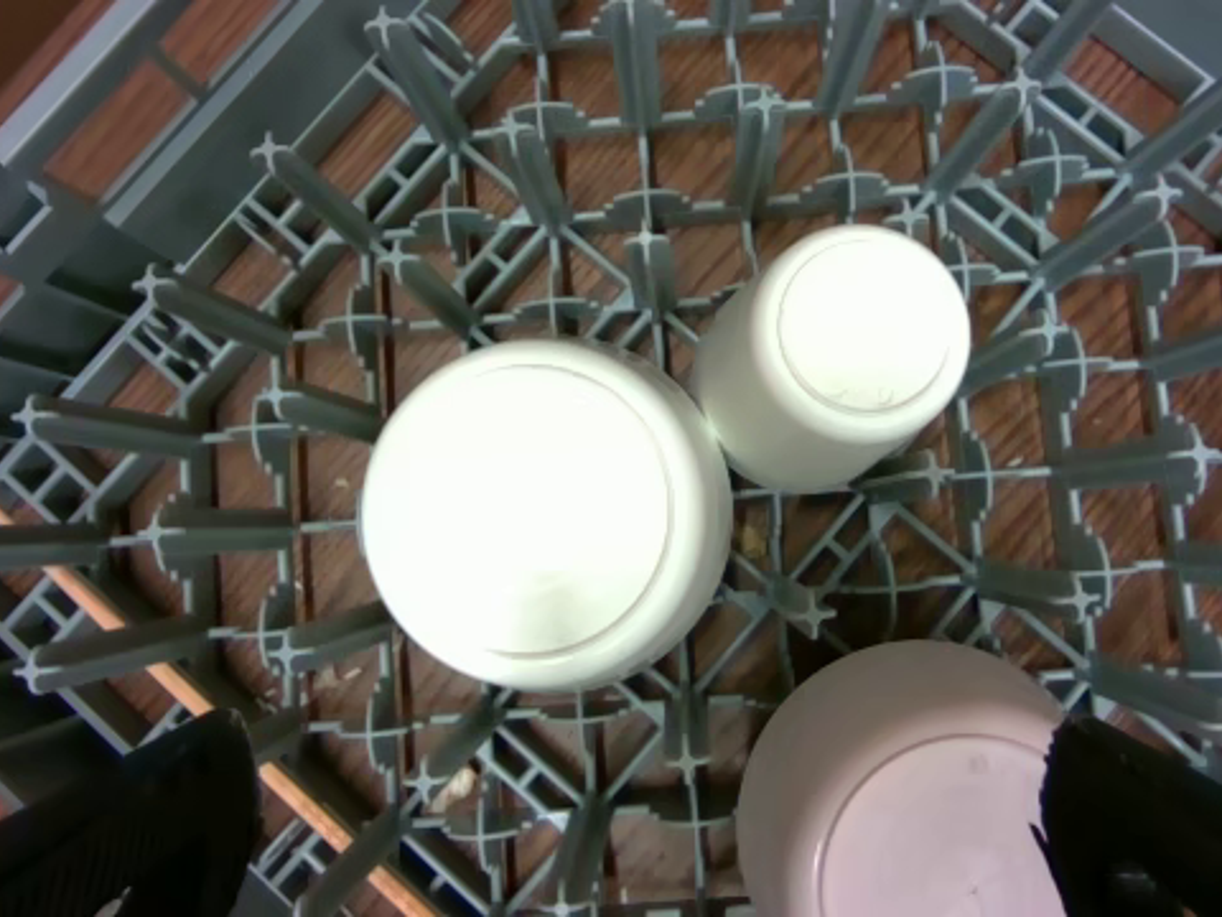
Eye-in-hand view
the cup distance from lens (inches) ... 8
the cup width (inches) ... 2
